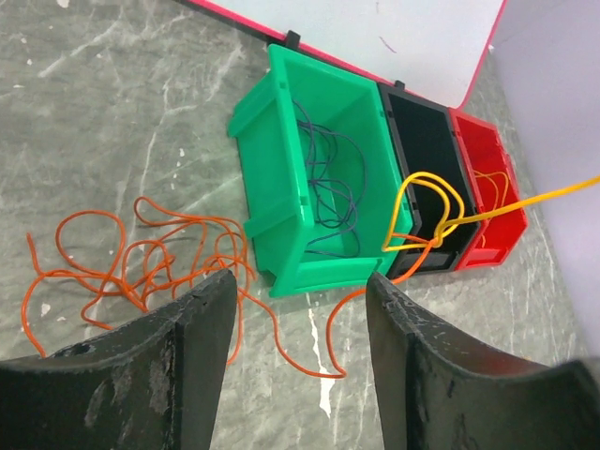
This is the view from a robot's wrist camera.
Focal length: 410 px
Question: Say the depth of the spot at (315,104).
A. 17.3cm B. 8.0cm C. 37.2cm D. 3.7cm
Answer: C

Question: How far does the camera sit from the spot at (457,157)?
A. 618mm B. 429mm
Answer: B

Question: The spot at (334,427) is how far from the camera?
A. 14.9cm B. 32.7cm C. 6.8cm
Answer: B

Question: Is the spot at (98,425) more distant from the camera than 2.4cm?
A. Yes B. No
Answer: A

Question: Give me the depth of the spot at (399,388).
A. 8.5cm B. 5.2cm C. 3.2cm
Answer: A

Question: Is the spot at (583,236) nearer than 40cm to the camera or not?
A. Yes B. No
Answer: B

